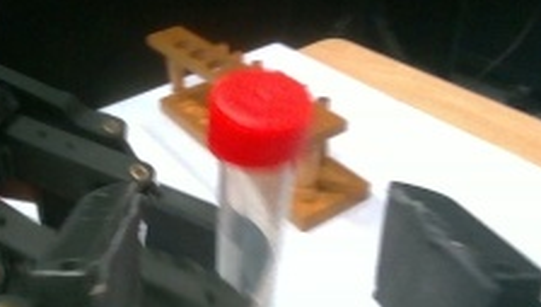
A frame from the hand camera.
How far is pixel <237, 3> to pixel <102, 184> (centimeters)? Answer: about 133.4 cm
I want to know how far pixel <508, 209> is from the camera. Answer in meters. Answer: about 0.414 m
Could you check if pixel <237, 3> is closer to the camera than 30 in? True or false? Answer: false
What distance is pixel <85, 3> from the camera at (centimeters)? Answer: about 106.4 cm
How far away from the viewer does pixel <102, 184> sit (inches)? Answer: about 6.5 in
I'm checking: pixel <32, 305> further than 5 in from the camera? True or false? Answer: false
